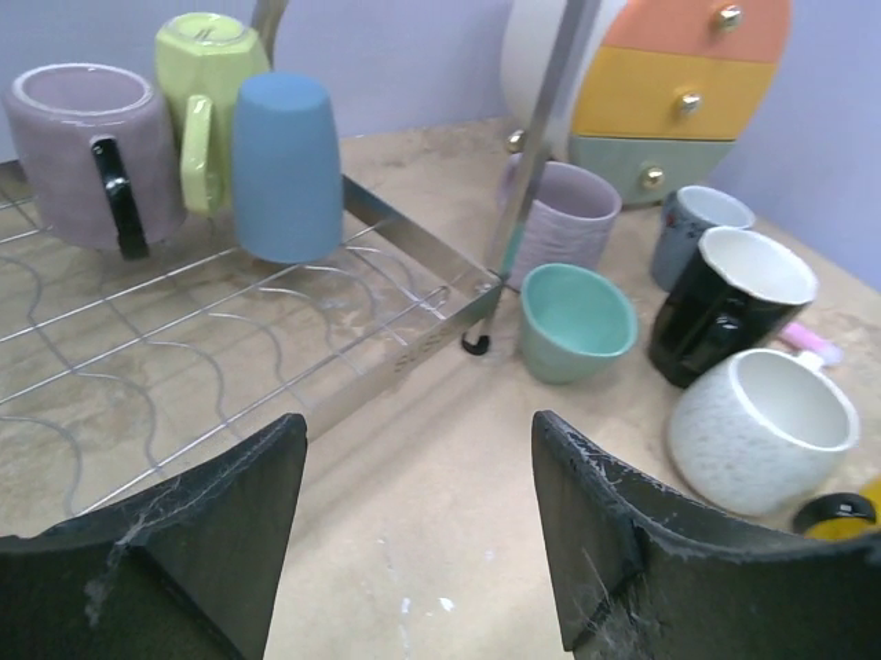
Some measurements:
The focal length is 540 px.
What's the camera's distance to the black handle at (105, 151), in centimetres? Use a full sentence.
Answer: The depth of the black handle at (105, 151) is 29.5cm.
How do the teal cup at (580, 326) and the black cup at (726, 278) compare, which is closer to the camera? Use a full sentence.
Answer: Out of the teal cup at (580, 326) and the black cup at (726, 278), closest to the camera is the black cup.
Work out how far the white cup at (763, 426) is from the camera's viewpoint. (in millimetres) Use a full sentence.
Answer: The white cup at (763, 426) sits 303mm from the camera.
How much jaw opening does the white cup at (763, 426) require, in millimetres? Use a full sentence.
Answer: To fit around the white cup at (763, 426), the fingers should spread 109mm.
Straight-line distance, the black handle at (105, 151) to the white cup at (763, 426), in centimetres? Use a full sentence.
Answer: Measured point to point, the black handle at (105, 151) and the white cup at (763, 426) are 40.2cm apart.
